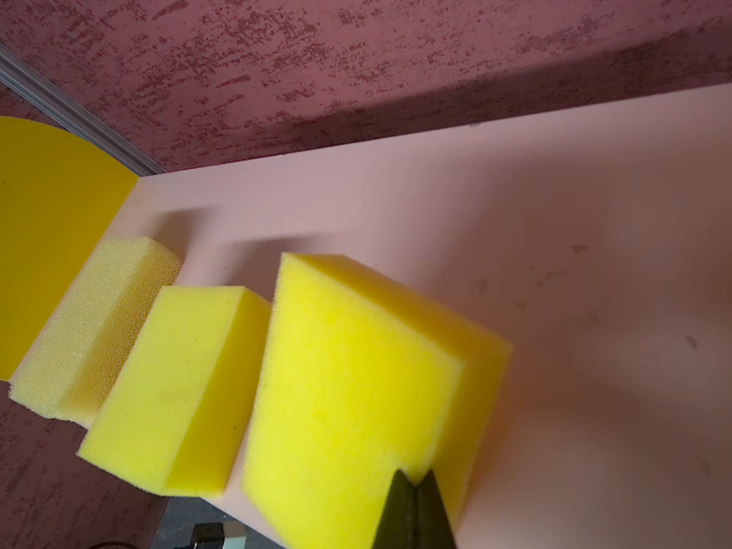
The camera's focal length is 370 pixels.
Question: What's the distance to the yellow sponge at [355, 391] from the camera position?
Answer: About 98 mm.

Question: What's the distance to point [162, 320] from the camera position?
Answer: About 205 mm.

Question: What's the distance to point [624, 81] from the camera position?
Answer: About 328 mm.

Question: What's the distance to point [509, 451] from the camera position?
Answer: About 118 mm.

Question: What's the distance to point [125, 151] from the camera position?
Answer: About 730 mm.

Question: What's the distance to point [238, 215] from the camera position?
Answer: About 275 mm.

